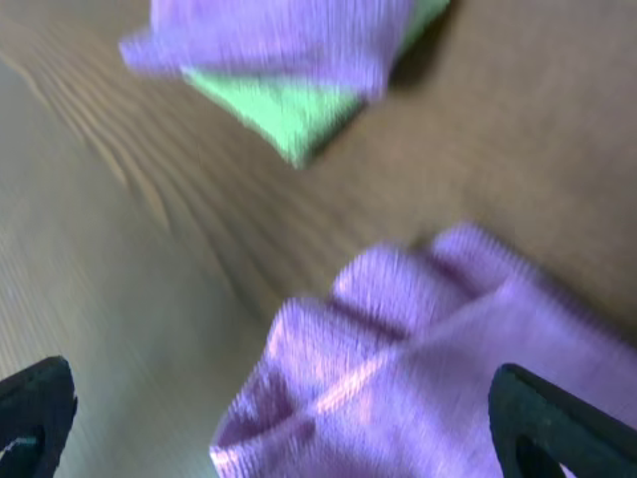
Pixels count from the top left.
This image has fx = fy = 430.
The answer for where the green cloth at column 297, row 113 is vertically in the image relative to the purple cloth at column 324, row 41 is down.
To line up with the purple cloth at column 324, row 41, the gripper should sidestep right.
